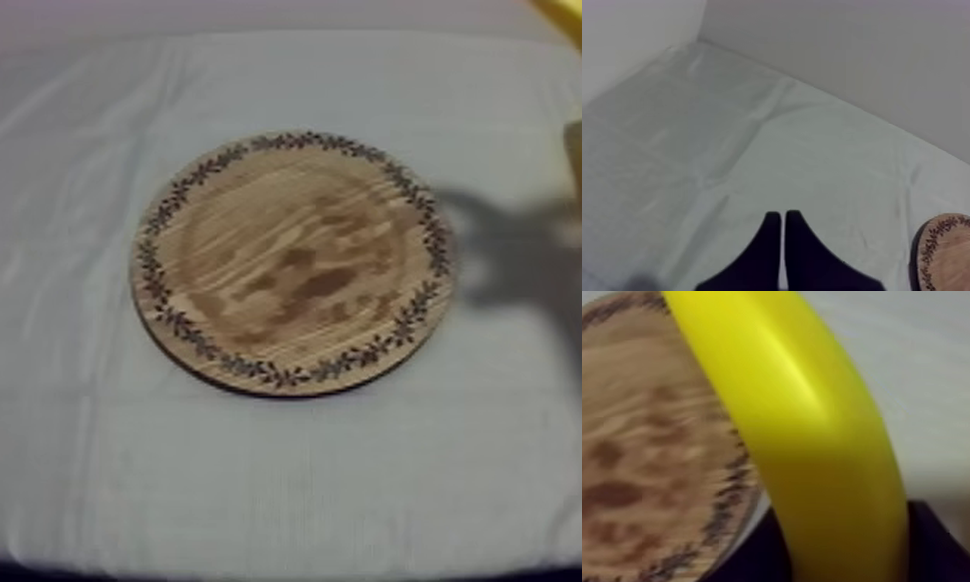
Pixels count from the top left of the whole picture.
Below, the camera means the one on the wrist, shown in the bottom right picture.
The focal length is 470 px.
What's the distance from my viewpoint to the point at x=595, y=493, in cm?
Roughly 39.7 cm from the viewpoint.
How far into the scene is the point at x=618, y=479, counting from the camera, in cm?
Somewhere near 39.5 cm.
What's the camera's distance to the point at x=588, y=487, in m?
It's about 0.400 m away.
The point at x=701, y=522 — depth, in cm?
I'd estimate 36.3 cm.
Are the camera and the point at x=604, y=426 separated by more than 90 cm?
no
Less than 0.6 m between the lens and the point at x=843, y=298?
yes
